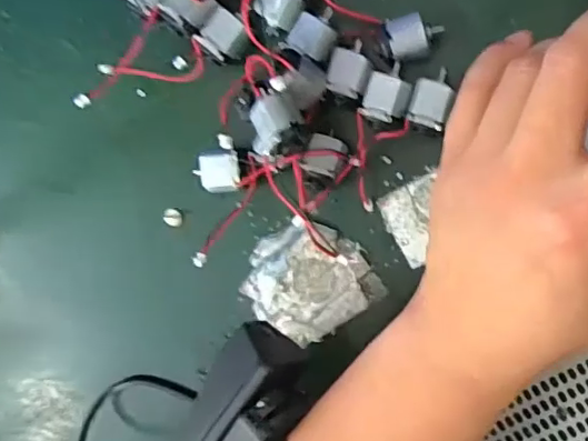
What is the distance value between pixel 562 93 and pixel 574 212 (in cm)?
3.5

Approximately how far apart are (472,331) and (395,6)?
0.152m

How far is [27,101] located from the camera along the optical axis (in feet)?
1.095

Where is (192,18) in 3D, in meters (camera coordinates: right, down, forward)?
(-0.041, -0.088, 0.284)

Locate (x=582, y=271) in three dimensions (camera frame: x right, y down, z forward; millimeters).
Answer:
(81, 14, 161)

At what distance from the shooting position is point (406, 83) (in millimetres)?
263

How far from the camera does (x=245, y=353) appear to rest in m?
0.249

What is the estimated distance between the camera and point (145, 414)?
0.347 meters

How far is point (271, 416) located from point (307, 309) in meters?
0.065

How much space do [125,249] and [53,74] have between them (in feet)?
0.328

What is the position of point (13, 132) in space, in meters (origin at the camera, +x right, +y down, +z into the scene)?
(-0.135, -0.043, 0.341)

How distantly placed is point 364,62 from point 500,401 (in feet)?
0.499

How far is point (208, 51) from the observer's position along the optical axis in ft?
0.943

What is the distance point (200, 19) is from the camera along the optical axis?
0.932 ft

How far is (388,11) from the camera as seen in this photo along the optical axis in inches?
10.71

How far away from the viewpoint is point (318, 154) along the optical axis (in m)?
0.272

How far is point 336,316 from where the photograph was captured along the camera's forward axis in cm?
29.2
